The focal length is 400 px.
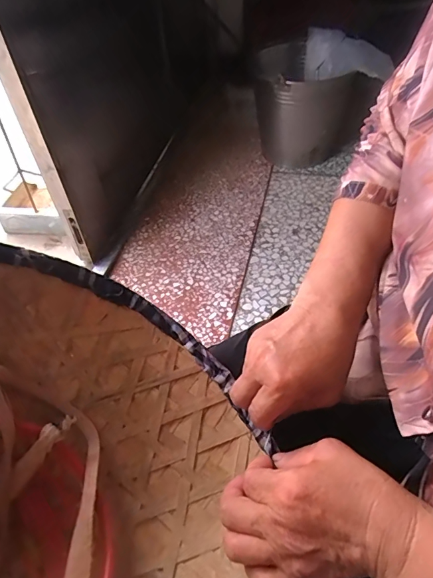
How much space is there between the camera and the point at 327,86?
3.533ft

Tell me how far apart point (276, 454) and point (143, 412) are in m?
0.12

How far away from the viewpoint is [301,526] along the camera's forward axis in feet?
0.84

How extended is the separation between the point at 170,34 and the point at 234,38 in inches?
14.08

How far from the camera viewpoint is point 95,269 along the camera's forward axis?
1046 millimetres

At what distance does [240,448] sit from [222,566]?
0.09 m

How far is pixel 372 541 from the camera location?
0.807ft

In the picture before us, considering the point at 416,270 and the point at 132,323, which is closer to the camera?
the point at 416,270

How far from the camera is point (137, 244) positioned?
44.08 inches

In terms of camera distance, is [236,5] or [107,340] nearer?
[107,340]

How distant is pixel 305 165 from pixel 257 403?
1.15m

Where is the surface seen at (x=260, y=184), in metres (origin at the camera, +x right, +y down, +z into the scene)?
(0.140, -0.332, 1.278)

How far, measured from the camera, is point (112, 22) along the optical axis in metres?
1.42

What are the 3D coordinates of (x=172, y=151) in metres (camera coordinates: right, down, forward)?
(-0.159, -0.495, 1.446)

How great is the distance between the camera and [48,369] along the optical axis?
35.7cm

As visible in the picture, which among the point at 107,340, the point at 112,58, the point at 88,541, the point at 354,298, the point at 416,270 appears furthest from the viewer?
the point at 112,58

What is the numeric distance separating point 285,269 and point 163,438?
723mm

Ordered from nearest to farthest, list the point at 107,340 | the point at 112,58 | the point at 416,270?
the point at 416,270 → the point at 107,340 → the point at 112,58

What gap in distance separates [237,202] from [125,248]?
0.37 metres

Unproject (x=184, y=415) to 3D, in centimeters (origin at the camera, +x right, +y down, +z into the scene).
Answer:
(-2.9, 11.5, 36.6)

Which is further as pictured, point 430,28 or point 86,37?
point 86,37

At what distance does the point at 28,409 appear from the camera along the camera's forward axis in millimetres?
339

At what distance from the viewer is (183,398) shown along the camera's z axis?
1.221 ft
